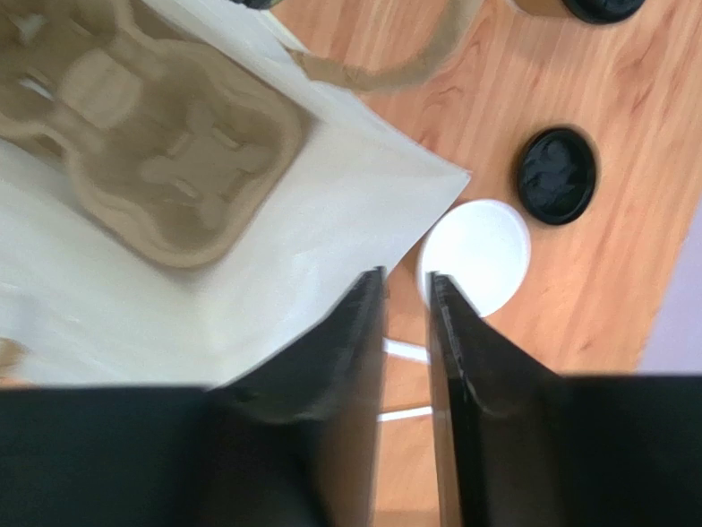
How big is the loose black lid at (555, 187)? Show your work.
Real size ≈ 8.9 cm
Opposite edges: (555, 125), (555, 226)
Size in pixels = 226 - 125 = 101 px
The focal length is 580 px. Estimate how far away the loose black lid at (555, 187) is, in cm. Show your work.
Distance = focal length * real size / size in pixels = 580 * 8.9 / 101 = 51.1 cm
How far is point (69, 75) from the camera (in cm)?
32.3
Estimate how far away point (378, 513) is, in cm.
54.0
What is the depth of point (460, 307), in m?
0.116
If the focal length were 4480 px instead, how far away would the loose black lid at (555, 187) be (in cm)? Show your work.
Distance = focal length * real size / size in pixels = 4480 * 8.9 / 101 = 394.8 cm
